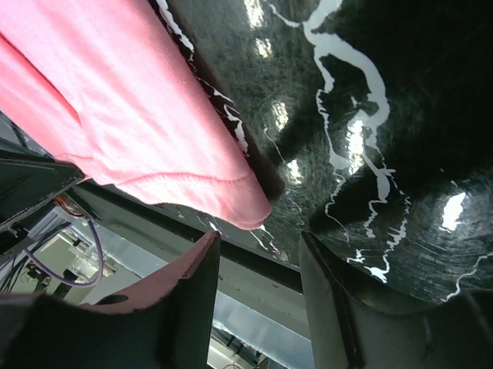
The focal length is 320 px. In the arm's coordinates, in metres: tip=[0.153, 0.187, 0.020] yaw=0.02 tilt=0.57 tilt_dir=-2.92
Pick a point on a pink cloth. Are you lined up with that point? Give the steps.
Pink cloth: at (96, 82)
Where the gripper would land: (274, 214)
Gap right in the image ≈ -0.080 m
Gap up in the image ≈ 0.053 m
Image right, in the arm's axes = (cos(yaw), sin(yaw)) = (cos(0.02), sin(0.02)) = (1.000, 0.020)
Image up, in the arm's axes = (-sin(yaw), cos(yaw)) = (-0.020, 1.000)
Move = gap right · image right + gap up · image up = -0.080 · (1.000, 0.020) + 0.053 · (-0.020, 1.000) = (-0.081, 0.051) m
New position = tip + move = (0.153, 0.187) + (-0.081, 0.051) = (0.072, 0.238) m
Distance to move = √((-0.081)² + 0.051²) = 0.096 m
Lined up (within 0.02 m)? 0.096 ≥ 0.02, so no
